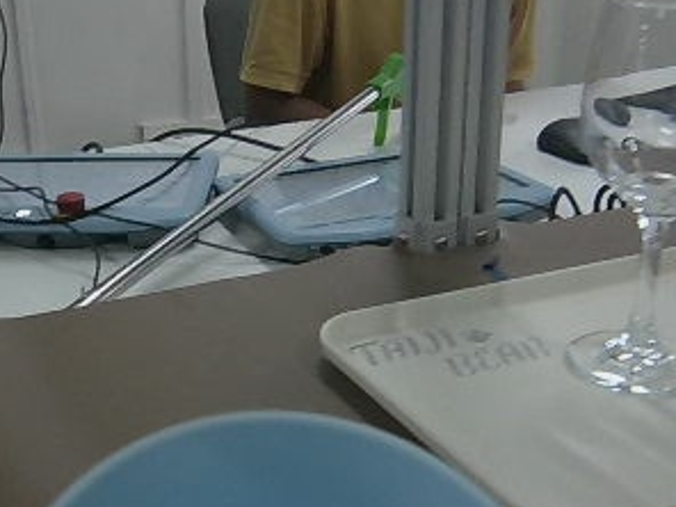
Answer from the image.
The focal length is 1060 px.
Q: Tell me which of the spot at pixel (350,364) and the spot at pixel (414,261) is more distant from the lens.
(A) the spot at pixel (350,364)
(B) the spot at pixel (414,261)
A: (B) the spot at pixel (414,261)
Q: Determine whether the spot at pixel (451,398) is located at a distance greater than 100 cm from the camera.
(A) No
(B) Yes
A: (A) No
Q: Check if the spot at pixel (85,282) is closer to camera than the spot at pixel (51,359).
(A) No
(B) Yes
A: (A) No
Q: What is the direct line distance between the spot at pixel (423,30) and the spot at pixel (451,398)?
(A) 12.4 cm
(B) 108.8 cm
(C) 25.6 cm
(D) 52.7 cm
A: (C) 25.6 cm
